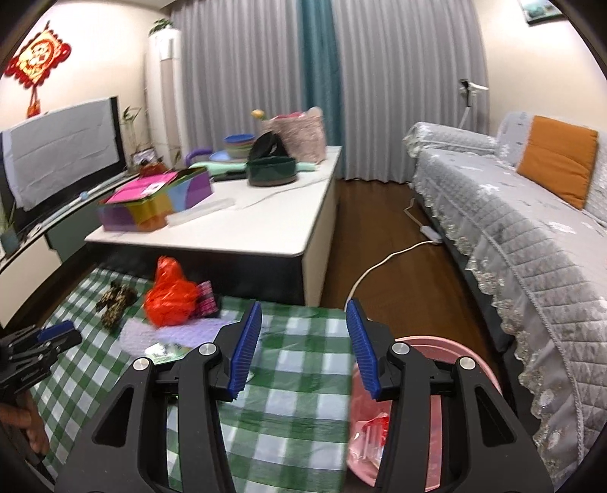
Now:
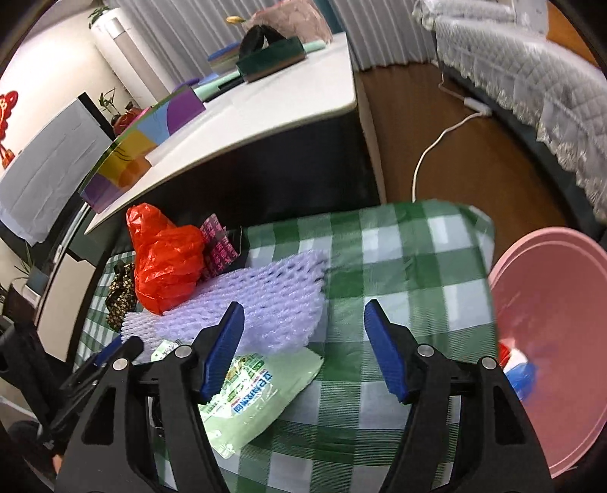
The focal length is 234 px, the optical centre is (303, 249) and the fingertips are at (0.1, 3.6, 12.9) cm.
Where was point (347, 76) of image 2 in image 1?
[310, 219]
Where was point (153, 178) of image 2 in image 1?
[169, 239]
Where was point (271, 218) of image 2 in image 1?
[240, 295]
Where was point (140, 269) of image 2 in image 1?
[158, 296]
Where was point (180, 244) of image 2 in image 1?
[187, 292]
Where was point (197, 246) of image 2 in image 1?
[195, 297]
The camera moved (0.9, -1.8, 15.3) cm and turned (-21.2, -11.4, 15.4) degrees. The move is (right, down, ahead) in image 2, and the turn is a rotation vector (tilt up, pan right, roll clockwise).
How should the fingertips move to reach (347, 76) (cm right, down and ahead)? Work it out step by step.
Same point in image 1: (310, 219)
Lens distortion: too large to triangulate
Depth by eye: about 17.1 cm
Right of the camera: about 4.1 cm
Down from the camera: about -16.2 cm
From the fingertips = (right, down, depth) - fingertips = (4.1, -16.2, 17.1) - (0.1, 3.6, 12.9) = (4.0, -19.8, 4.2) cm
If I closed now, would that point be between the fingertips? no
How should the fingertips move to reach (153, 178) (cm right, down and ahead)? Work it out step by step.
Same point in image 1: (169, 239)
Lens distortion: too large to triangulate
Depth by eye: about 22.4 cm
Right of the camera: about -17.6 cm
Down from the camera: about -8.3 cm
From the fingertips = (right, down, depth) - fingertips = (-17.6, -8.3, 22.4) - (0.1, 3.6, 12.9) = (-17.7, -11.9, 9.5) cm
If I closed now, would that point be between the fingertips? no
